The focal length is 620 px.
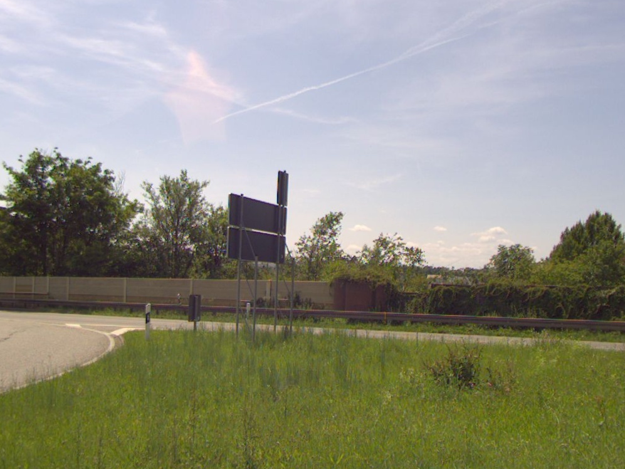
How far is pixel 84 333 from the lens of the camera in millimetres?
17000

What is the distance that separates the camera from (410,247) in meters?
37.2

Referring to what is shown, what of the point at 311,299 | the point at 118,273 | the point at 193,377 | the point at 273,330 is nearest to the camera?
the point at 193,377

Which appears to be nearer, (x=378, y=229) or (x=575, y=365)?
(x=575, y=365)

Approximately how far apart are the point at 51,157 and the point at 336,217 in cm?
2190

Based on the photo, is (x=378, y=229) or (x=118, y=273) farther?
(x=378, y=229)

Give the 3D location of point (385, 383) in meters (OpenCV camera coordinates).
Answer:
(0.95, 1.89, 8.17)

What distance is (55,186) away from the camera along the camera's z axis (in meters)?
40.8

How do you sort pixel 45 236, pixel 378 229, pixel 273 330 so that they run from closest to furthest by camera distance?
pixel 273 330 → pixel 378 229 → pixel 45 236

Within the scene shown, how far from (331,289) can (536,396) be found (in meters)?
23.6

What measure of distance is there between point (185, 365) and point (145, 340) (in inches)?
148

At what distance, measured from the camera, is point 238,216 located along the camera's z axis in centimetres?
1576

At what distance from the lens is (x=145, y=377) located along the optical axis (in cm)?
837

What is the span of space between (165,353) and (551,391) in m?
6.54

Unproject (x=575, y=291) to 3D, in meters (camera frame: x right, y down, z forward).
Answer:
(10.63, 2.25, 26.00)

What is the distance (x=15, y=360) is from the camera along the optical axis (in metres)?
11.1

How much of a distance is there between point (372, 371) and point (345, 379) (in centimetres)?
122

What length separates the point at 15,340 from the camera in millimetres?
14630

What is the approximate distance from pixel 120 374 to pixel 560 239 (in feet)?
158

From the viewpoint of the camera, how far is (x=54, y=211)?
4309 cm

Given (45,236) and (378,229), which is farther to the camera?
(45,236)

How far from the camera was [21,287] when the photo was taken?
4065 cm

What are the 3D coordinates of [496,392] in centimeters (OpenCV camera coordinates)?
(212, 177, 728)
